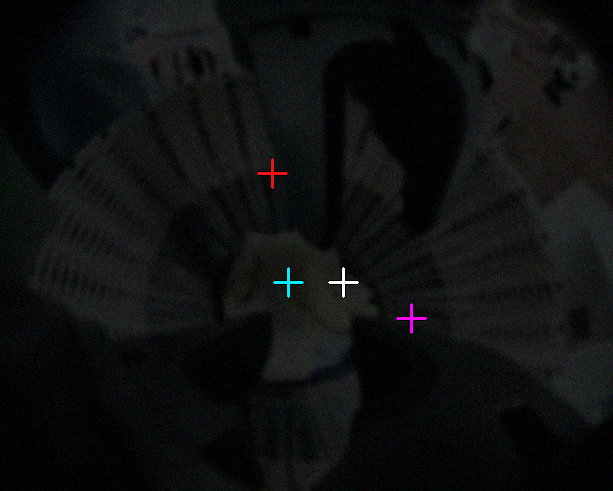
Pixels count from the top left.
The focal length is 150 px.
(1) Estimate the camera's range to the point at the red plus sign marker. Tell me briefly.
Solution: It's 229 mm away.
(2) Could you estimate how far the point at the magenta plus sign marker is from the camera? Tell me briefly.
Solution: Its depth is about 222 mm.
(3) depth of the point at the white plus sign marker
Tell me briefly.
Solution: 311 mm.
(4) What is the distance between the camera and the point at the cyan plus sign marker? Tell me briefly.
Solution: Somewhere near 282 mm.
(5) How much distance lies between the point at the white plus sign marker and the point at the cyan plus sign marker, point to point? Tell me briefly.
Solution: approx 114 mm
